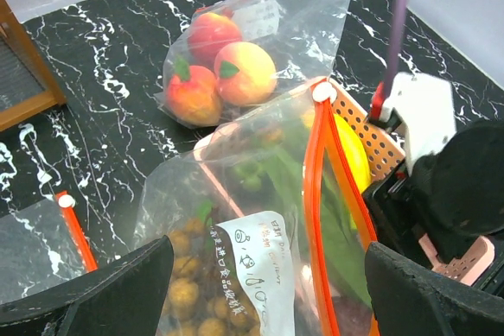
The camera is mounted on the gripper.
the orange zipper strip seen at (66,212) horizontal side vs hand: left
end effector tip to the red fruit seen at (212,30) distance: 387 millimetres
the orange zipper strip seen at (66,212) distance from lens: 394 millimetres
